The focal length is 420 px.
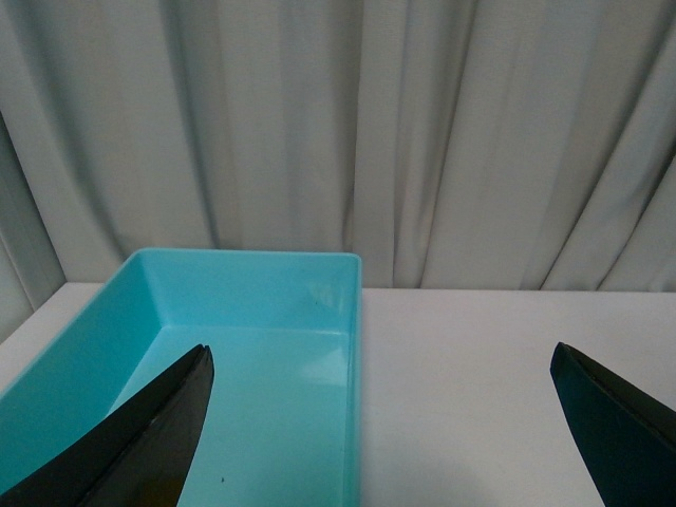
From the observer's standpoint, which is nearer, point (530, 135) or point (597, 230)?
point (530, 135)

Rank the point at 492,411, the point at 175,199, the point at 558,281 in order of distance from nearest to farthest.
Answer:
1. the point at 492,411
2. the point at 175,199
3. the point at 558,281

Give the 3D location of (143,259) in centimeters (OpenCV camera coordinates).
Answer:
(-20.7, 0.0, 44.6)

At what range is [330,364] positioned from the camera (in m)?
0.439

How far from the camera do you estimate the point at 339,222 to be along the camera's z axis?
0.499 metres

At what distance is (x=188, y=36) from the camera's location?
0.397 metres

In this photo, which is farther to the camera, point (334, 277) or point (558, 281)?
point (558, 281)

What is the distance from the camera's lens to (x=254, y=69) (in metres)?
0.394

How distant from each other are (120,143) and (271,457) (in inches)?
14.18

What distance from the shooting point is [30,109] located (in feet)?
1.381

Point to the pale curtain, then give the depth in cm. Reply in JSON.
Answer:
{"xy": [421, 127], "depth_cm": 43.5}

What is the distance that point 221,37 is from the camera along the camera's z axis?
38.2 centimetres

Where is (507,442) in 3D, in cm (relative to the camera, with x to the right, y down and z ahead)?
(15.1, 16.2, 37.1)

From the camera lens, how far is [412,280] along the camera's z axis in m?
0.559

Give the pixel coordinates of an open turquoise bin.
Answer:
[242, 295]

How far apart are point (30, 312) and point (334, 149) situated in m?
0.416

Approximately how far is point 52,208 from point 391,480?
47.7cm

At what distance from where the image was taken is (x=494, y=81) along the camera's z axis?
394mm

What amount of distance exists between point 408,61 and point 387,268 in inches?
9.63
